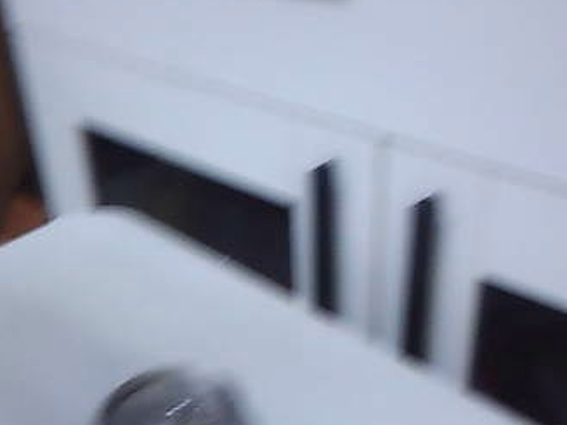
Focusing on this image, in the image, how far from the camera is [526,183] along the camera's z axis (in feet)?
1.407

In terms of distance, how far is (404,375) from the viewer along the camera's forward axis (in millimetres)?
466

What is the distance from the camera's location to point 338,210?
0.529 m

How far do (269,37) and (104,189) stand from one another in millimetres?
287

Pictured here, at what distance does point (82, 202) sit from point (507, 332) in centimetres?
43.8

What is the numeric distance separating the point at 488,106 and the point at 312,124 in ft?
0.407

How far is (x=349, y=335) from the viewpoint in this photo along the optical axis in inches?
19.65

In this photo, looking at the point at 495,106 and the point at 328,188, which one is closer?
the point at 495,106

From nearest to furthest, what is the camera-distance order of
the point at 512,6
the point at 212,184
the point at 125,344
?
the point at 512,6 → the point at 125,344 → the point at 212,184

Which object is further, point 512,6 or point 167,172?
point 167,172

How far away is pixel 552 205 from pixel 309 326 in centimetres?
16.7

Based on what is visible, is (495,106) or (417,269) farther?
(417,269)

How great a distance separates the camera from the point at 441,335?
514mm

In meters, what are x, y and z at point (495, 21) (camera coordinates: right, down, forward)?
(0.104, -0.094, 0.401)

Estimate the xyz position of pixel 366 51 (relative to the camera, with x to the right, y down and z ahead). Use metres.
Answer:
(0.047, -0.092, 0.460)

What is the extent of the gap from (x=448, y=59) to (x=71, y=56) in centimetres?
35.7

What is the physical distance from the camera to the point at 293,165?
1.772ft

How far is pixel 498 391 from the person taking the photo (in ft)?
1.654

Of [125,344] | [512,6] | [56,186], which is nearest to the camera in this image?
[512,6]

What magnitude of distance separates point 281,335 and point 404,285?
88 mm

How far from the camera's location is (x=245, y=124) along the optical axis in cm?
55.4

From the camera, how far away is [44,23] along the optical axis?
66.8cm

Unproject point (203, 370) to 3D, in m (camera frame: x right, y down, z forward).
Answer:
(-0.049, 0.096, 0.475)
